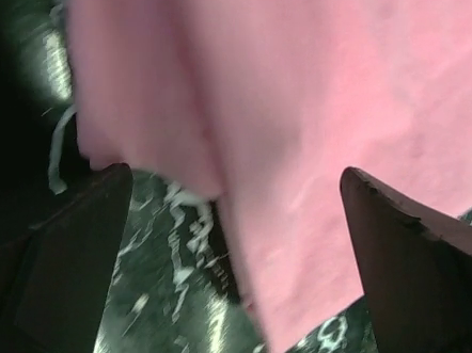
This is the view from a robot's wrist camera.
Which direction and how far sideways to align the fingertips with the pink cloth located at (283, 25)?
=> 0.7 inches right
Determine if the end effector, advanced 0.9 inches along its pointing direction, would still be short of the pink cloth located at (283, 25).
A. No
B. Yes
=> B
